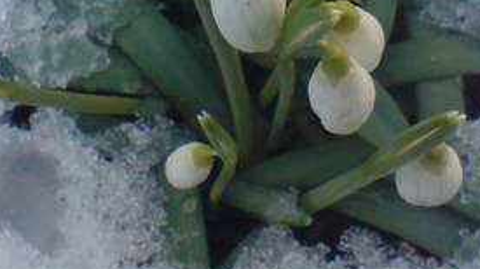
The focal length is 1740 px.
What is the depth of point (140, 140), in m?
0.36
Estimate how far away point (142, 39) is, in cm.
35.0
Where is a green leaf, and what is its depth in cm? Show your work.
Position in the image: (384, 159)
Edges: (304, 206), (461, 114)
Size in pixels = sqrt((461 - 304)^2 + (206 - 114)^2) = 182 px
Actual size ≈ 3.2 cm
Depth = focal length * actual size / size in pixels = 1740 * 3.2 / 182 = 30.6 cm
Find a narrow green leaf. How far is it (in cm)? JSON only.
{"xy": [18, 89], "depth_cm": 31.0}
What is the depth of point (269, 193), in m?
0.34
